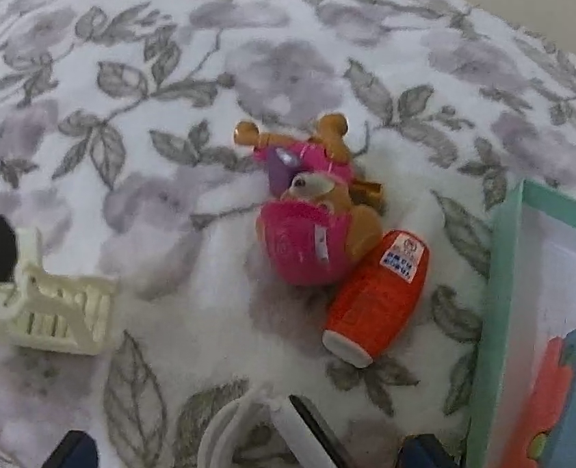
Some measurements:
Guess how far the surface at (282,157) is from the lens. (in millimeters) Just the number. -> 165
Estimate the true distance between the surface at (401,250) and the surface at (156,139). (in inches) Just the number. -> 5.1
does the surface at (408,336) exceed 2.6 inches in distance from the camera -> yes
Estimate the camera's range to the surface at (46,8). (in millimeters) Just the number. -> 286
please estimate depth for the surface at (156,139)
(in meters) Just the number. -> 0.202
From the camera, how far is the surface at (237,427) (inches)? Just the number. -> 4.6
